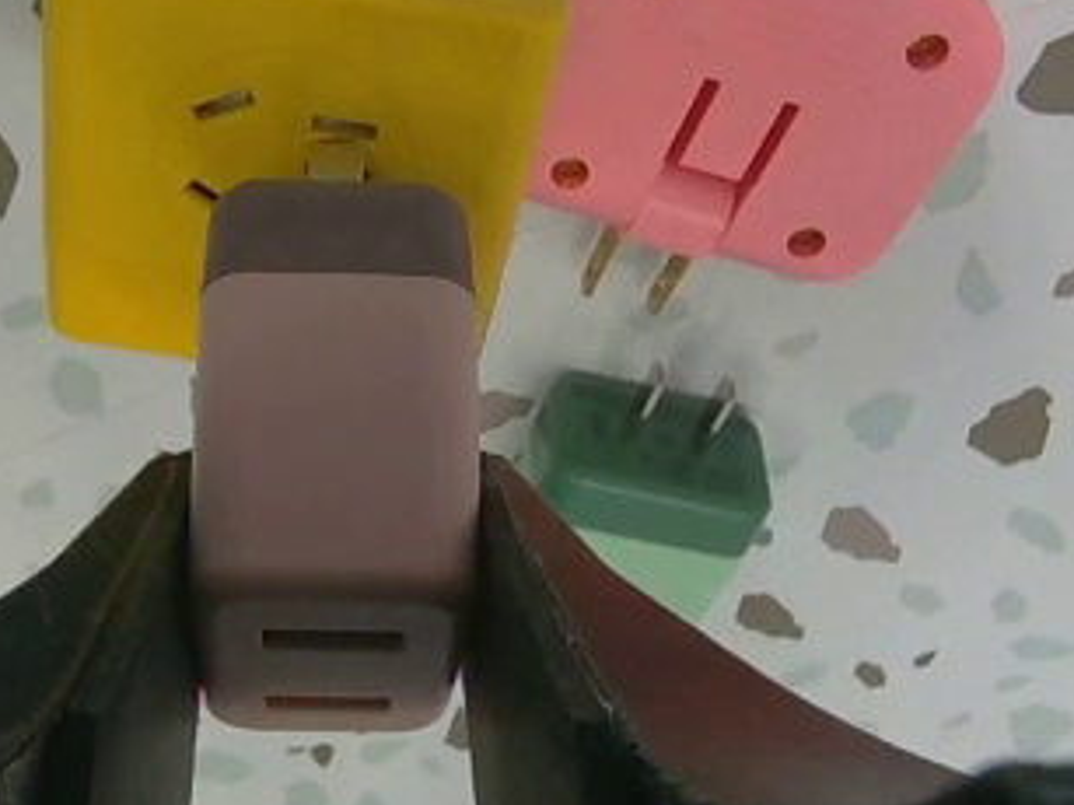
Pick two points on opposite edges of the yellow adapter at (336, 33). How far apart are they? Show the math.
True size ≈ 5.7 cm
Edge pixels: (47, 33), (561, 33)
Apparent size = 561 - 47 = 514 px
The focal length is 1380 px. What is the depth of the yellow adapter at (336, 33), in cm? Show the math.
Depth = focal length * true size / apparent size = 1380 * 5.7 / 514 = 15.3 cm
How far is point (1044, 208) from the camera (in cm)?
22.6
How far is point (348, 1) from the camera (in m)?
0.150
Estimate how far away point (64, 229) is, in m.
0.172
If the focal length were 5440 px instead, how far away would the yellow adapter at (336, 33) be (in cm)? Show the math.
Depth = focal length * true size / apparent size = 5440 * 5.7 / 514 = 60.3 cm
